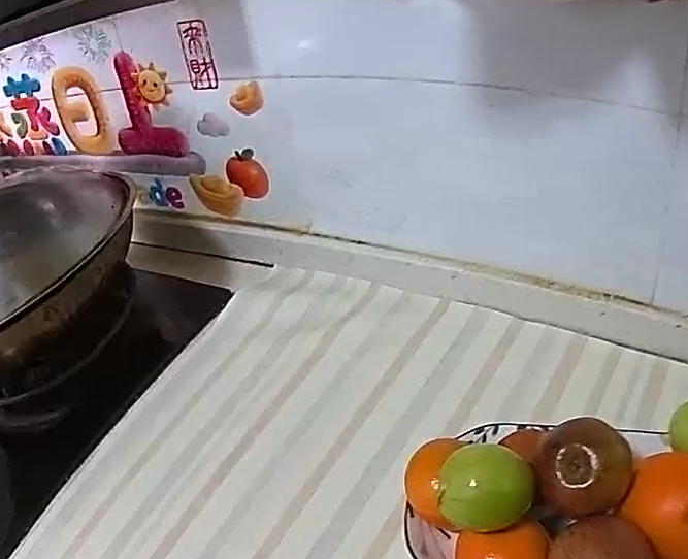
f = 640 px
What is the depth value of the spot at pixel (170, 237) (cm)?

83.6 centimetres.

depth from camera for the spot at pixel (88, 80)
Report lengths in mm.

759 millimetres from the camera.

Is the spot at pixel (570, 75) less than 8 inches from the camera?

No.

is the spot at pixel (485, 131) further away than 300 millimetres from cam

Yes.

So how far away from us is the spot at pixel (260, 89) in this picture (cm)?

Approximately 62.5 centimetres.

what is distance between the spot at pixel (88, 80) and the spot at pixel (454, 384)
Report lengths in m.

About 0.607 metres apart.

